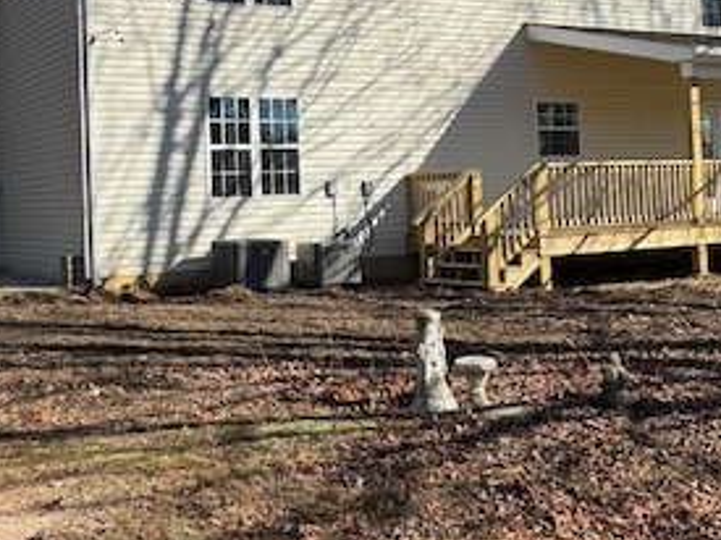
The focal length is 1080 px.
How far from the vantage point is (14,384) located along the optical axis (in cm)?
823

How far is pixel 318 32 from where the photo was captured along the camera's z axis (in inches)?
617

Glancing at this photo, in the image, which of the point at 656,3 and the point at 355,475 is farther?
the point at 656,3

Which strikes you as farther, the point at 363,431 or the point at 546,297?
the point at 546,297

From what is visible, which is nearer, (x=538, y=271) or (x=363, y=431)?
(x=363, y=431)

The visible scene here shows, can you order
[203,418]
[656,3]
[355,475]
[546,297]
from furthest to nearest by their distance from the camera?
[656,3]
[546,297]
[203,418]
[355,475]

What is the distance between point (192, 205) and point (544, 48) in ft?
22.1

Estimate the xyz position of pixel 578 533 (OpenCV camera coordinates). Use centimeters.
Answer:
(107, 128, 546)

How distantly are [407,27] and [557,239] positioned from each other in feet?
13.9

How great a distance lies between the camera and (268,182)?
15.4m

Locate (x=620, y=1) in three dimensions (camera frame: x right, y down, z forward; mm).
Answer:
(4623, -4787, 18792)

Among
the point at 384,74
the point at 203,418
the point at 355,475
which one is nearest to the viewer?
the point at 355,475

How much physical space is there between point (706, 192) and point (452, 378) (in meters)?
9.64

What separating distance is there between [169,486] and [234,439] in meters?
0.89

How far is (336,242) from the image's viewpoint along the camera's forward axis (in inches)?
598

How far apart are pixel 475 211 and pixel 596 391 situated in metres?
7.43

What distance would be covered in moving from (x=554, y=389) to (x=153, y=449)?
3.05m

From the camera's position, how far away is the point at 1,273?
54.0ft

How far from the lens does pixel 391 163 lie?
16.4 meters

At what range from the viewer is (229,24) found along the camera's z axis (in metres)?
15.0

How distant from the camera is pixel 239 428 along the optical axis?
6.89 metres

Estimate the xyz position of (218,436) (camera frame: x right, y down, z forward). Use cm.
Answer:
(-86, 100, 670)

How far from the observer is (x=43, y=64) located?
594 inches
